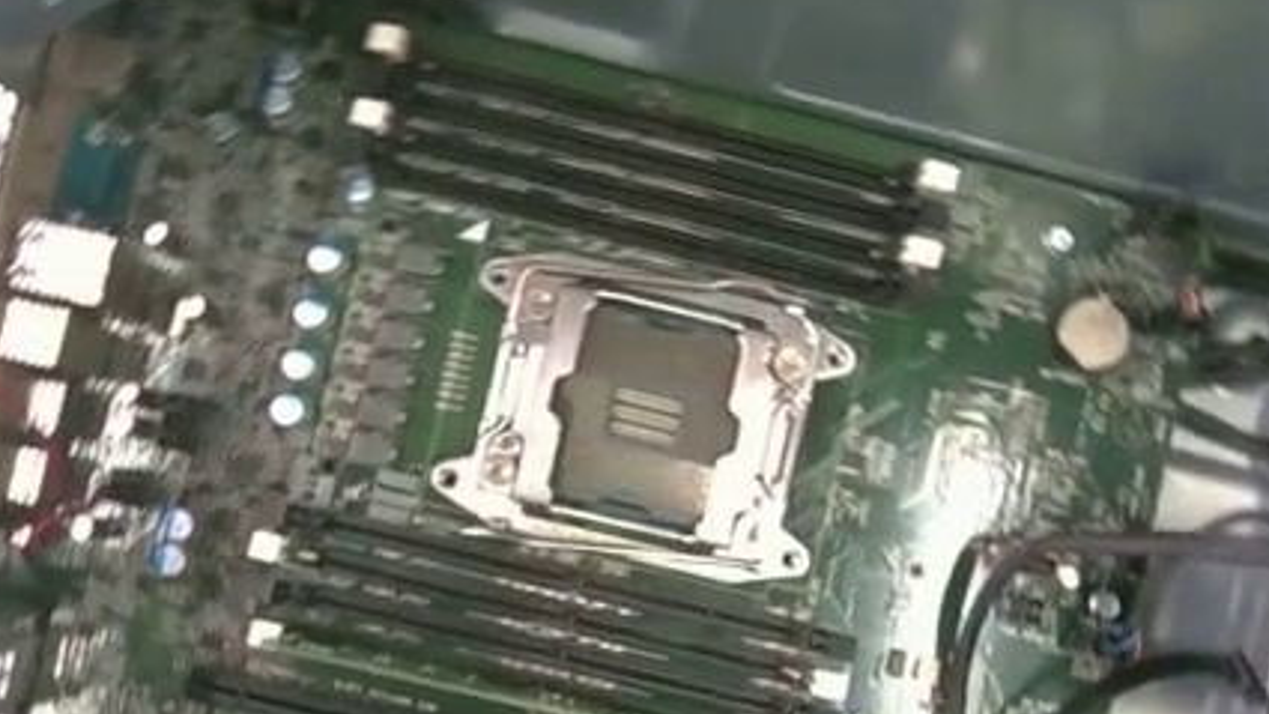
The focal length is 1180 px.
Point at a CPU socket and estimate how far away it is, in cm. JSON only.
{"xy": [652, 395], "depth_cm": 31.5}
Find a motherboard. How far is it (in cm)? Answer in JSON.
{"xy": [571, 422], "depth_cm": 31.4}
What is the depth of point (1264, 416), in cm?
34.3
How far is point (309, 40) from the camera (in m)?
0.32
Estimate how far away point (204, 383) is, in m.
0.32
